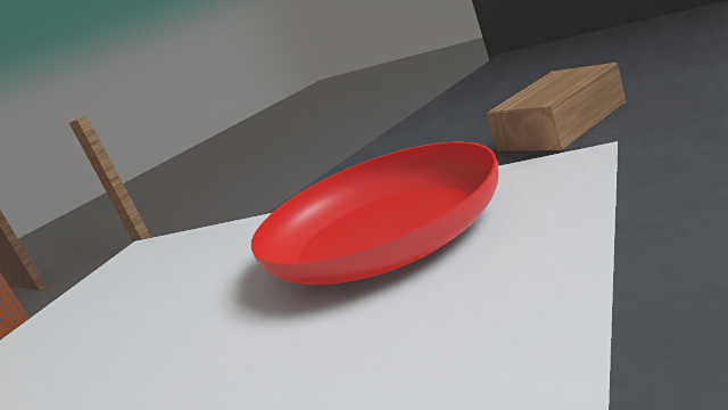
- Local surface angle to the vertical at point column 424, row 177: 56°
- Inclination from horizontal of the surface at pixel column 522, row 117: 90°
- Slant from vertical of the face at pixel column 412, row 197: 90°
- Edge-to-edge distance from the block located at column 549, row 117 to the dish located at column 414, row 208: 1.2 inches
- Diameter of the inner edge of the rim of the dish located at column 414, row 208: 4.3 inches
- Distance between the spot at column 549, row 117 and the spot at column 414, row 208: 3.0 inches
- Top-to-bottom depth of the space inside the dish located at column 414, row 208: 0.7 inches
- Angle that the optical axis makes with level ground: 19°
